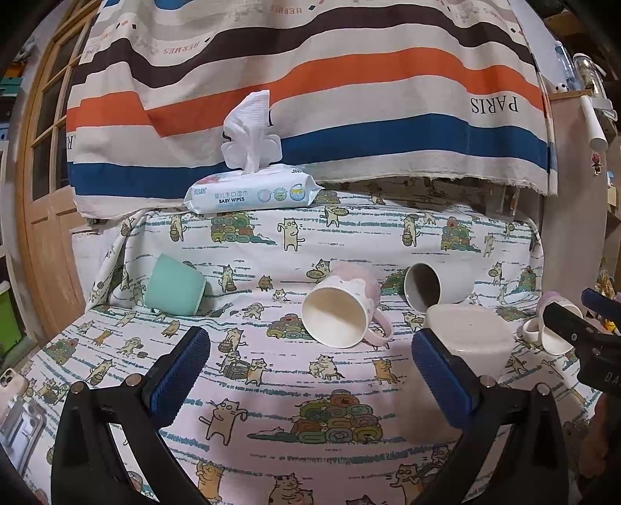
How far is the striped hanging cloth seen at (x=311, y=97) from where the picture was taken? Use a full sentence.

Seen from the camera, the striped hanging cloth seen at (x=311, y=97) lies at a depth of 0.356m.

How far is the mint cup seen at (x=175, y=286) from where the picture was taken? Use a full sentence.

Seen from the camera, the mint cup seen at (x=175, y=286) lies at a depth of 0.320m.

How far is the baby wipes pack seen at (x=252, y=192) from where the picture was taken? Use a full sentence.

Seen from the camera, the baby wipes pack seen at (x=252, y=192) lies at a depth of 0.342m.

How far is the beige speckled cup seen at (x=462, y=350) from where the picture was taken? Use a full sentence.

Seen from the camera, the beige speckled cup seen at (x=462, y=350) lies at a depth of 0.111m.

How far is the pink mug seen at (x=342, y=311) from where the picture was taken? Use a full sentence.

Seen from the camera, the pink mug seen at (x=342, y=311) lies at a depth of 0.281m.

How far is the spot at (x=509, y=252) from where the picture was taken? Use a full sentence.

Seen from the camera, the spot at (x=509, y=252) lies at a depth of 0.393m.

